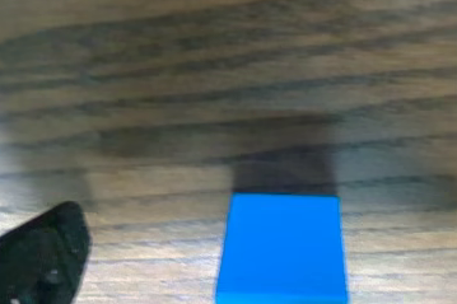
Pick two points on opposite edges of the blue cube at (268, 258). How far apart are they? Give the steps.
Physical span ≈ 2.5 cm
Endpoints: (222, 258), (344, 258)
Span in pixels = 344 - 222 = 122 px
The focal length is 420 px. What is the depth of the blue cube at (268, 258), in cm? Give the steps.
Depth = focal length * physical span / span in pixels = 420 * 2.5 / 122 = 8.6 cm
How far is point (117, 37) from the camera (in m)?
0.078
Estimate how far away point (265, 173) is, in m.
0.095
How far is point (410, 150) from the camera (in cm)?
9.0
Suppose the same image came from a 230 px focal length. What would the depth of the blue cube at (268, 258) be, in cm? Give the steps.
Depth = focal length * physical span / span in pixels = 230 * 2.5 / 122 = 4.7 cm
